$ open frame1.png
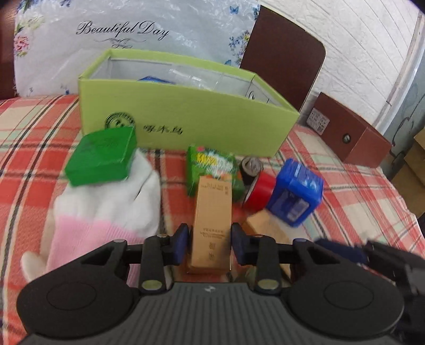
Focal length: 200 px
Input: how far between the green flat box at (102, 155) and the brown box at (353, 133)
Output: ~0.488 metres.
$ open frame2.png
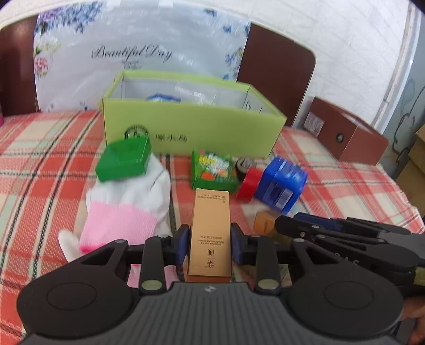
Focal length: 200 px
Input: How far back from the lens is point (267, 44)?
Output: ~0.365 metres.
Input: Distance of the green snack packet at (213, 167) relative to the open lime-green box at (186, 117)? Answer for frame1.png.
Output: ~0.064 metres.
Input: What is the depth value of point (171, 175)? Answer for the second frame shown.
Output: ~0.266 metres.
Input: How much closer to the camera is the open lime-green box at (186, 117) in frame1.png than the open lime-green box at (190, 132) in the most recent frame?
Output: 0.065 metres.
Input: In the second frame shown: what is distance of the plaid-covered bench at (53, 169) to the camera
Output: ~0.217 metres.
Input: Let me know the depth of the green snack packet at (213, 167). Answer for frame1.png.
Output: ~0.217 metres.
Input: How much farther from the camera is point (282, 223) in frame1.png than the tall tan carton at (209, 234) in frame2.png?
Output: 0.086 metres.
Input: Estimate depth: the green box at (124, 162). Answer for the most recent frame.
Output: ~0.200 metres.
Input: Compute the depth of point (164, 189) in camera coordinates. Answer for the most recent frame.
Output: ~0.219 metres.
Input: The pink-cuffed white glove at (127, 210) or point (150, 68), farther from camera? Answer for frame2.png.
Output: Point (150, 68).
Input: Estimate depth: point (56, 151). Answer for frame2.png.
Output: ~0.241 metres.
